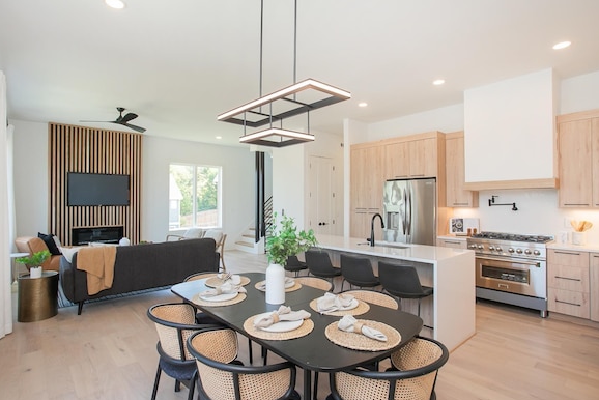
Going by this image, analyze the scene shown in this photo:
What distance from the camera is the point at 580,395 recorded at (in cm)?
251

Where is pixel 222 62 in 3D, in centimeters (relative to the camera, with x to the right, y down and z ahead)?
(-88, -156, 372)

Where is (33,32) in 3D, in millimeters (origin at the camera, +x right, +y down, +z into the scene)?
(-2501, -1573, 3014)

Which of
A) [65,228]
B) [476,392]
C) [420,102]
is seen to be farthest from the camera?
[65,228]

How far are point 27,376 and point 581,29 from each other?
5.69 m

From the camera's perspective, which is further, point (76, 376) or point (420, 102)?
point (420, 102)

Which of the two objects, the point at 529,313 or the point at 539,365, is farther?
the point at 529,313

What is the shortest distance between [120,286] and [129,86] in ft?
8.87

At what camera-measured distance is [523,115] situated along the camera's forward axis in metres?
4.29

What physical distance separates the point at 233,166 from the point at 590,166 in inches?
302

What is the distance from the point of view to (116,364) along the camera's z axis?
284 cm

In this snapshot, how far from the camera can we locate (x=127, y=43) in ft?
10.6

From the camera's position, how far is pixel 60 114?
591cm

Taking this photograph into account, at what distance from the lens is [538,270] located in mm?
4130

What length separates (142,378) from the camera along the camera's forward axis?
262 centimetres

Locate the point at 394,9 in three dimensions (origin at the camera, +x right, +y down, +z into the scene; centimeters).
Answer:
(78, -158, 276)

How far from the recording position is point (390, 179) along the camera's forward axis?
5.77 m

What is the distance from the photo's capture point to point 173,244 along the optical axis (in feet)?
15.6

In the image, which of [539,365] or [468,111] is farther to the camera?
[468,111]

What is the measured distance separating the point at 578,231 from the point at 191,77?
522 centimetres

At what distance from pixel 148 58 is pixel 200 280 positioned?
8.21 feet

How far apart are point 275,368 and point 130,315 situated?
3309mm

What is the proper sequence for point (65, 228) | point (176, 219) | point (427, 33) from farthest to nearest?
point (176, 219) → point (65, 228) → point (427, 33)
